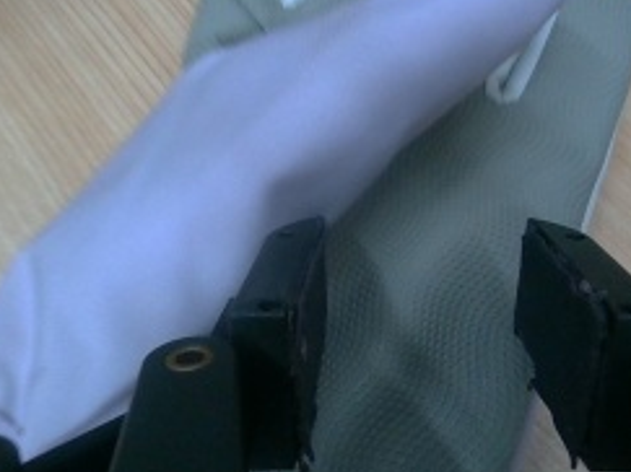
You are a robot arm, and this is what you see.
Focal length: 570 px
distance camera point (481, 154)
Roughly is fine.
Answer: 113 mm
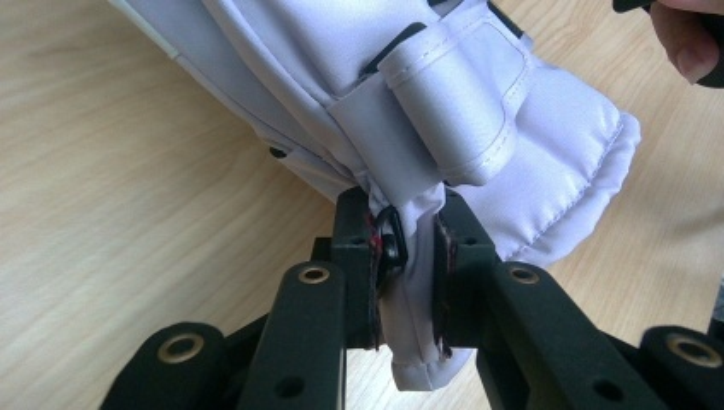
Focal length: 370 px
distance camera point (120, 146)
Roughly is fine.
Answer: 163 mm
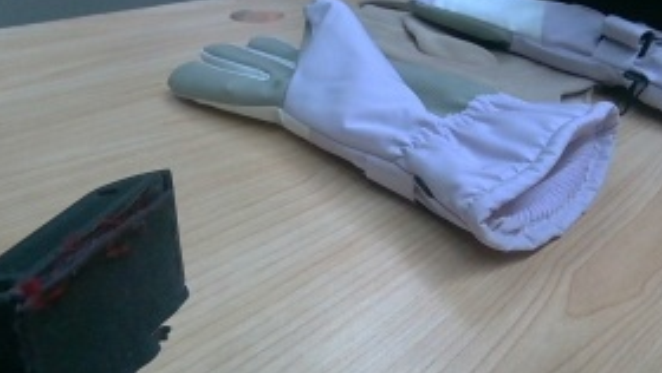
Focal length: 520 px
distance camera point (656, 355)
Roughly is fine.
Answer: 156 mm
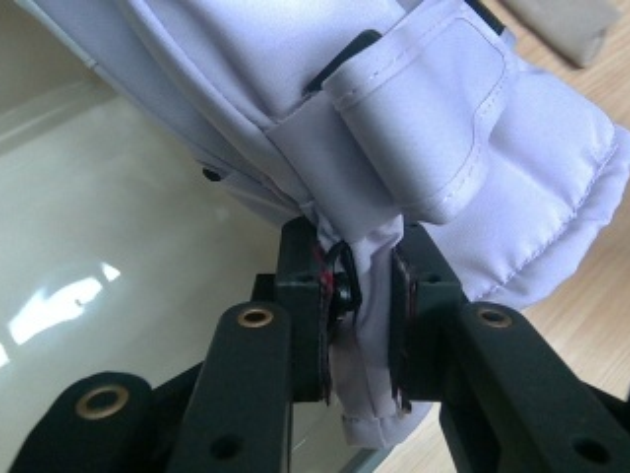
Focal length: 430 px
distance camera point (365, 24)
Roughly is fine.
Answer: 86 mm
